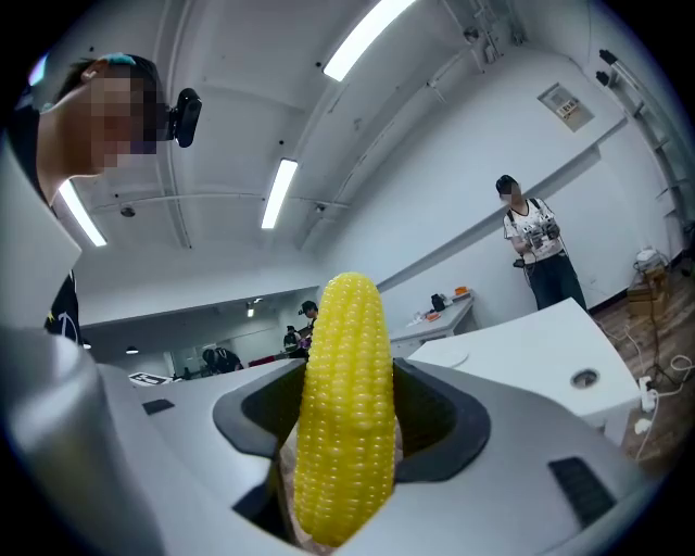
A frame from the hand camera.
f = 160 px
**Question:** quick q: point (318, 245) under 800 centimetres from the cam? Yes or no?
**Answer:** yes

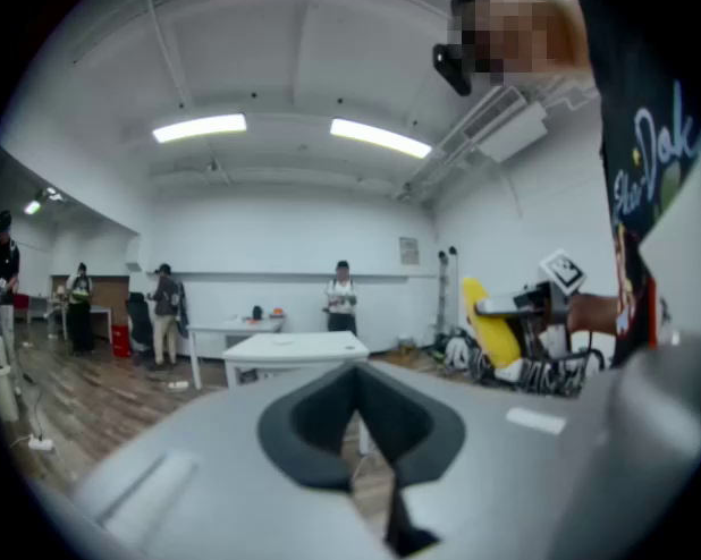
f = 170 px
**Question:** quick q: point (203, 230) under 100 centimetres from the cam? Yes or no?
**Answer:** no

